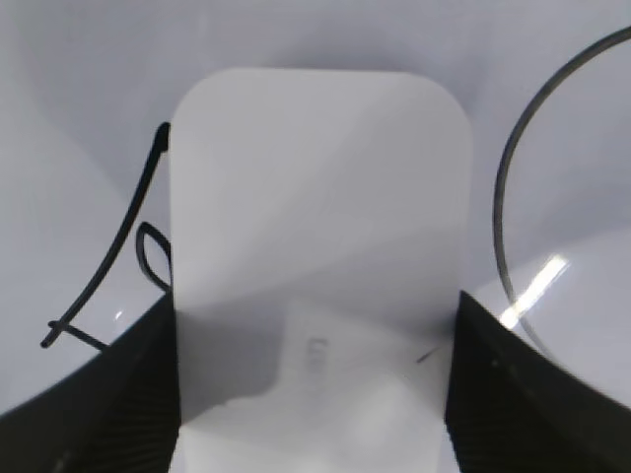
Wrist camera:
shallower of the spot at (496,410) and the spot at (184,432) ... The spot at (496,410).
depth of the spot at (455,191) ... 10.1 cm.
depth diff the spot at (581,311) - the spot at (142,459) ... 7.2 cm.
estimated depth of the spot at (103,48) ... 12.5 cm.
